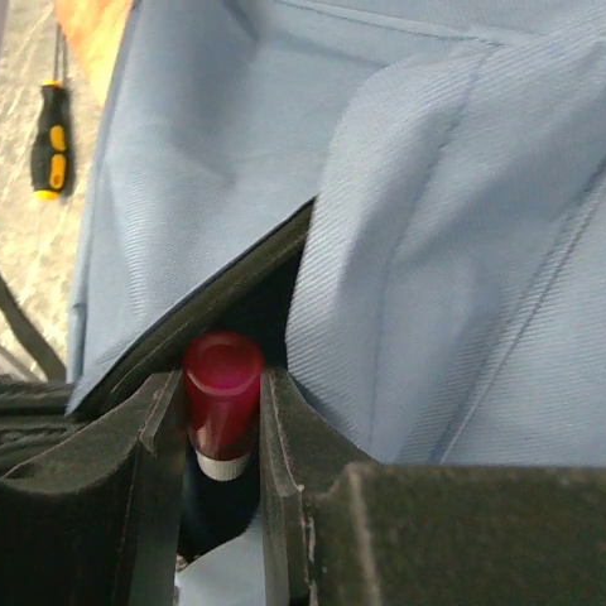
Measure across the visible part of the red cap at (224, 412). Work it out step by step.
Physical span ≈ 3.2 cm
Opposite edges: (224, 332), (224, 460)
Span in the image = 460 - 332 = 128 px
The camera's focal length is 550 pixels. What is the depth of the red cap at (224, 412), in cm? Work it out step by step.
Distance = focal length * physical span / span in the image = 550 * 3.2 / 128 = 13.8 cm
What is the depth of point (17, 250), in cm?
53.8
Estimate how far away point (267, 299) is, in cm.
13.4
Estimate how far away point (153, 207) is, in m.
0.175
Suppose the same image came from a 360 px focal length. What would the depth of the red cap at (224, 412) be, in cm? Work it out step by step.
Distance = focal length * physical span / span in the image = 360 * 3.2 / 128 = 9.0 cm
